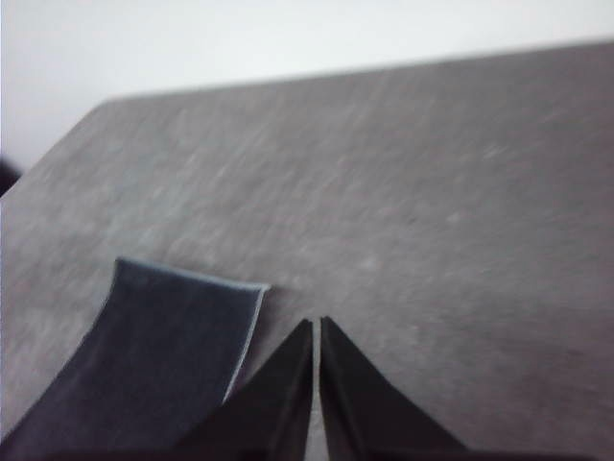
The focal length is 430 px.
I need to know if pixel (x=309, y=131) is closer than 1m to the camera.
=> yep
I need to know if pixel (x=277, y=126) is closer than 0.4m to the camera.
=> nope
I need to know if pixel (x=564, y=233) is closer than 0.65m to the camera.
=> yep
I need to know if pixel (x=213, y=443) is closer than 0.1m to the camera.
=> yep
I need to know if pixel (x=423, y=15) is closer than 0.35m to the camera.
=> nope
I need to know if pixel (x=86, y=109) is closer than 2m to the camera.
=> yep
